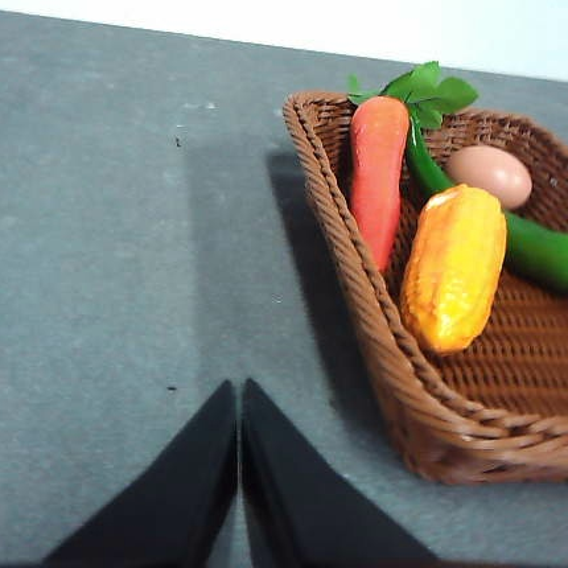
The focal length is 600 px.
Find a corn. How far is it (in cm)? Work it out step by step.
Location: (453, 268)
Opposite edges: (409, 258), (498, 281)
Size in the image = sqrt((498 - 409)**2 + (281 - 258)**2) = 92 px
Actual size ~ 4.4 cm
Depth = focal length * actual size / size in the image = 600 * 4.4 / 92 = 28.7 cm
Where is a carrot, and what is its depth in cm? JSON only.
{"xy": [378, 175], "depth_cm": 36.6}
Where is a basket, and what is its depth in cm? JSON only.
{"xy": [494, 427], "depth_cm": 19.9}
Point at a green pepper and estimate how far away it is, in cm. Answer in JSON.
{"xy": [547, 252], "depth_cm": 34.5}
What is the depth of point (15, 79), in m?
0.528
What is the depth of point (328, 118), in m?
0.424
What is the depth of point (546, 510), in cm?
25.2
